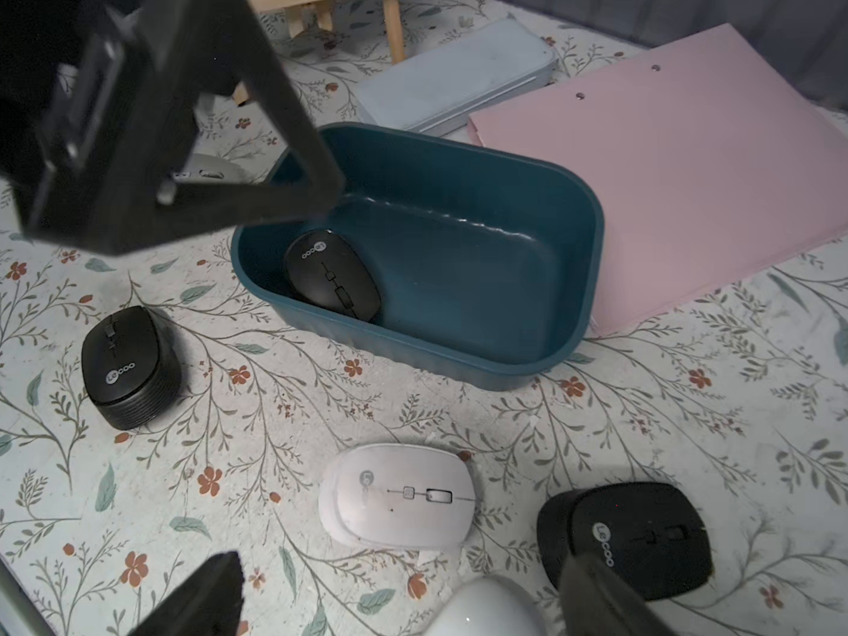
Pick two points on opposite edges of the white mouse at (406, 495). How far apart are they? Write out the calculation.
Actual size ≈ 9.8 cm
Edges: (320, 492), (475, 499)
Size in the image = √((475 - 320)² + (499 - 492)²) = 155 px
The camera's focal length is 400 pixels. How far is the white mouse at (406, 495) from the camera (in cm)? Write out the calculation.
Distance = focal length · actual size / size in the image = 400 · 9.8 / 155 = 25.3 cm
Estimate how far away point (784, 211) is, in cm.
34.2
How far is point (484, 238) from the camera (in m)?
0.346
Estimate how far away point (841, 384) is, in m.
0.284
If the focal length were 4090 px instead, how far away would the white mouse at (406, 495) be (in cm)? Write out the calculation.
Distance = focal length · actual size / size in the image = 4090 · 9.8 / 155 = 258.6 cm
